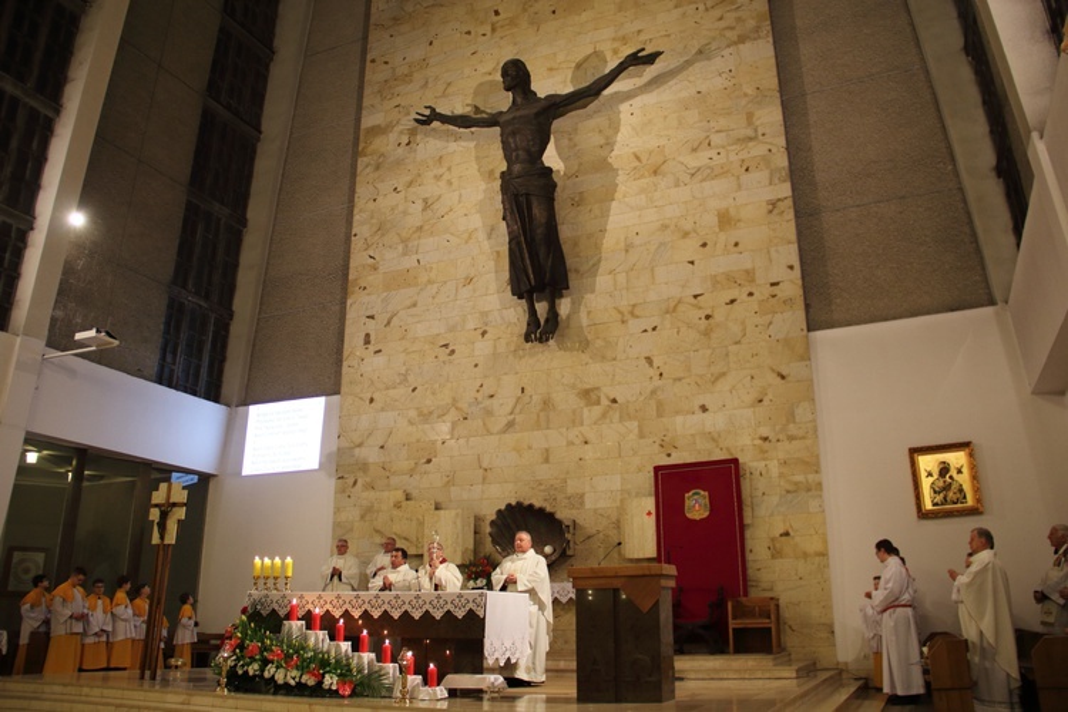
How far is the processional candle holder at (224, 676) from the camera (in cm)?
613.3
